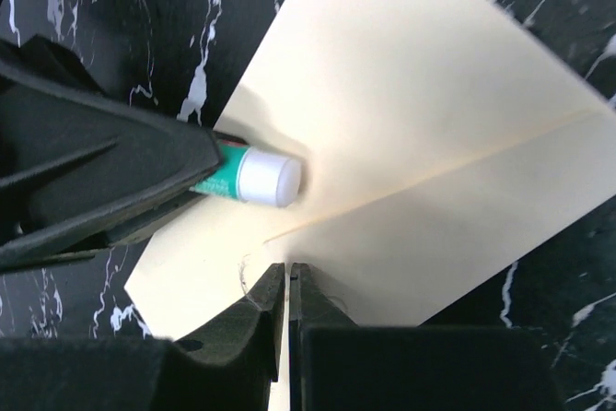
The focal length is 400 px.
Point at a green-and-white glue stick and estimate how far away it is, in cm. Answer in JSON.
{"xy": [258, 175], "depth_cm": 13.1}
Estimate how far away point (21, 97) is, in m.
0.140
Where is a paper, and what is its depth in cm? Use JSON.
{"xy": [464, 147], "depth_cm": 11.2}
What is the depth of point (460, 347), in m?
0.033
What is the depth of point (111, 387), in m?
0.031
